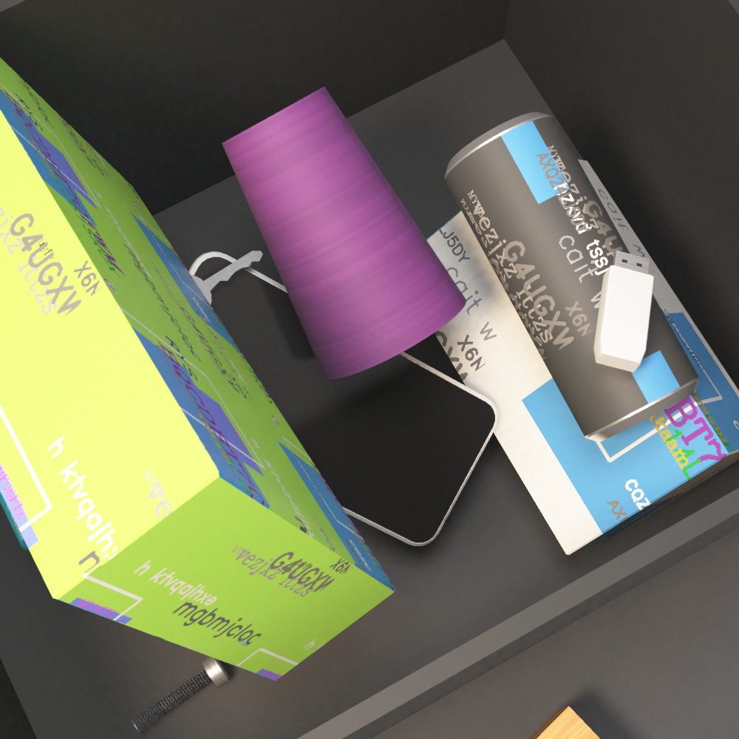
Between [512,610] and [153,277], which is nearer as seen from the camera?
[153,277]

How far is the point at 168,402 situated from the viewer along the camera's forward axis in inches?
14.12

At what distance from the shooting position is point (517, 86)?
0.720 meters

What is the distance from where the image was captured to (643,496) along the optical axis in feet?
1.892

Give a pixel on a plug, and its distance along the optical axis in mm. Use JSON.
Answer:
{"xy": [624, 312], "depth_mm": 510}

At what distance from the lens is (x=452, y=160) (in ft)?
1.800

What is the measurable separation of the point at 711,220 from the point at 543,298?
4.45 inches

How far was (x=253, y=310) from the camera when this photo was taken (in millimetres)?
572

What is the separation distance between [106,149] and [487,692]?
12.49 inches

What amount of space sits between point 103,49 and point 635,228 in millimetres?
294

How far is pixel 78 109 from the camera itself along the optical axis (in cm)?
57.6

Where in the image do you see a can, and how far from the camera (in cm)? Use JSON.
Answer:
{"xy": [562, 270], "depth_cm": 52.7}

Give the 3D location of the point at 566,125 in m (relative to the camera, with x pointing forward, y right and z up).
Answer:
(0.706, 0.106, 0.132)

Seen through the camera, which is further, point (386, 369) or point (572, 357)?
point (386, 369)

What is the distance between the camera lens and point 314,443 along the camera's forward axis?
0.587 m

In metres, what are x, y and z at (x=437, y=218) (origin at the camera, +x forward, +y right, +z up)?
(0.699, 0.037, 0.081)

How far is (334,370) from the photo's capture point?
0.537 m

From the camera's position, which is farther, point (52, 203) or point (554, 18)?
point (554, 18)

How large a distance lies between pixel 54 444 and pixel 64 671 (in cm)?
30.2
